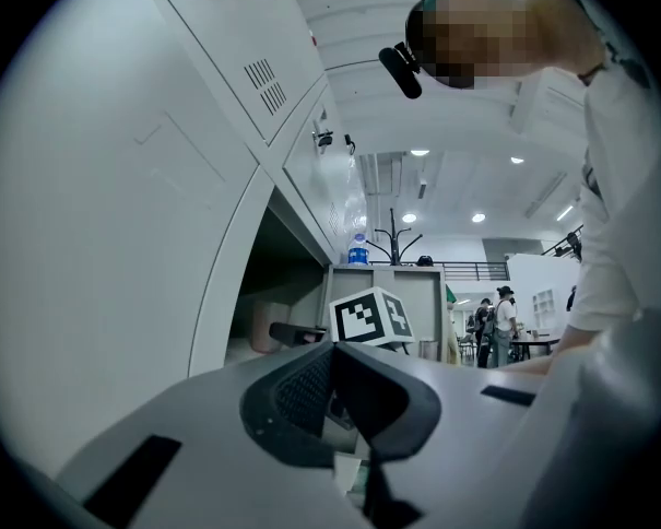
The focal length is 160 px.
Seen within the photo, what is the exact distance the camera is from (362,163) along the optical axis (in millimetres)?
3853

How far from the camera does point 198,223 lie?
88mm

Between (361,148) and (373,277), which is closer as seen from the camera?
(373,277)

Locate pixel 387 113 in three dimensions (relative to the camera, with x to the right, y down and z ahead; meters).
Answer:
(0.490, -1.288, 1.069)

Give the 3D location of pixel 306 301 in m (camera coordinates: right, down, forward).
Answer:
(-0.061, 0.093, 0.409)

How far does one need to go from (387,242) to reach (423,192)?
2.449 meters

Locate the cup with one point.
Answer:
(268,325)

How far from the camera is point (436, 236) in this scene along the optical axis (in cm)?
603.0

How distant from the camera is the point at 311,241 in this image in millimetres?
282

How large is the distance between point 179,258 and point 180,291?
20 mm

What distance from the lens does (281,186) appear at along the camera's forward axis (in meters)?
0.178

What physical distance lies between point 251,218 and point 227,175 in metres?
0.042

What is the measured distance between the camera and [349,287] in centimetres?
35.8

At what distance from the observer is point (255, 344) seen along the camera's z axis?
10.83 inches

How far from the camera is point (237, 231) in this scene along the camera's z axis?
0.122m

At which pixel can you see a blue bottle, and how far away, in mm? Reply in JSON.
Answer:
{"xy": [356, 250], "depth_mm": 481}

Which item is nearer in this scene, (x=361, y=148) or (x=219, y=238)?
(x=219, y=238)

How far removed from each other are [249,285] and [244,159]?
0.431 metres

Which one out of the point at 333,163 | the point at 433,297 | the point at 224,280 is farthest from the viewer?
the point at 333,163
